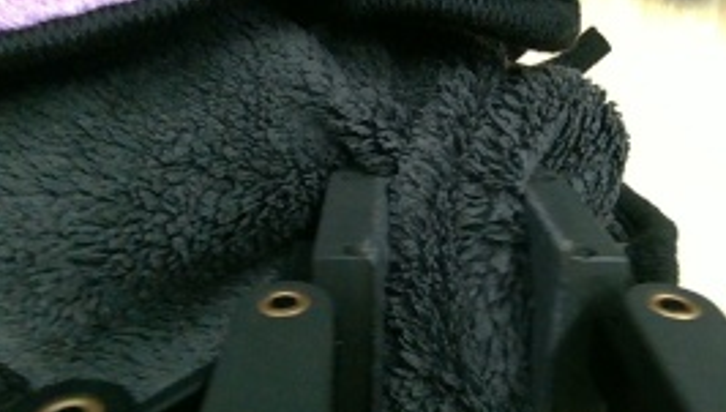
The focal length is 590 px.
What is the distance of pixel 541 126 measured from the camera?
3.91 inches

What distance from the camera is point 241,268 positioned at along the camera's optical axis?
0.314 ft

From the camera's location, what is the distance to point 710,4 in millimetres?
216

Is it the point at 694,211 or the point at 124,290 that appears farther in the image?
the point at 694,211

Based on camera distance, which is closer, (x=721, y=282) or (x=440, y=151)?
(x=440, y=151)

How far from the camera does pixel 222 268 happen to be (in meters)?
0.09

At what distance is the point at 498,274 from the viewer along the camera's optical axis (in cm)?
8.8

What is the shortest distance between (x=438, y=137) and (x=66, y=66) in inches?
2.29

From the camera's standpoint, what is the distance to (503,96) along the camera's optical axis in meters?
0.10

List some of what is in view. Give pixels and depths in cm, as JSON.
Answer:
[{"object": "cloth", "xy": [151, 156], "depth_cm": 9.2}]

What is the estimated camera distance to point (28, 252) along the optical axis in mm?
88

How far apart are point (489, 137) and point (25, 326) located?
0.08 m

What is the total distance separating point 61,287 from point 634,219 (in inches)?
4.52

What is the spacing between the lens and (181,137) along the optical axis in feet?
0.30

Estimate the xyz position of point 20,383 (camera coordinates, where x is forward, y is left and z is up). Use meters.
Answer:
(0.090, 0.050, -0.026)

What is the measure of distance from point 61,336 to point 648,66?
0.19 m

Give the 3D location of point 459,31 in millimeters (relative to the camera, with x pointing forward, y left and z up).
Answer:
(107, -18, 32)
